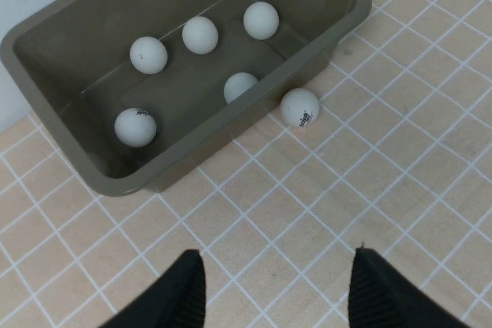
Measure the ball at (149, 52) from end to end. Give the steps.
True size ~ 4.0 cm
Opposite edges: (140, 71), (156, 39)
Size in pixels = sqrt((156 - 140)**2 + (71 - 39)**2) = 36 px
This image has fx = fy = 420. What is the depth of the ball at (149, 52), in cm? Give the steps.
Depth = focal length * true size / size in pixels = 420 * 4.0 / 36 = 46.7 cm
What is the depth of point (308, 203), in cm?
41.0
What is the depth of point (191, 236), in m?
0.41
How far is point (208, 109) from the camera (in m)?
0.46
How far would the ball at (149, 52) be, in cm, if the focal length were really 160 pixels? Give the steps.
Depth = focal length * true size / size in pixels = 160 * 4.0 / 36 = 17.8 cm
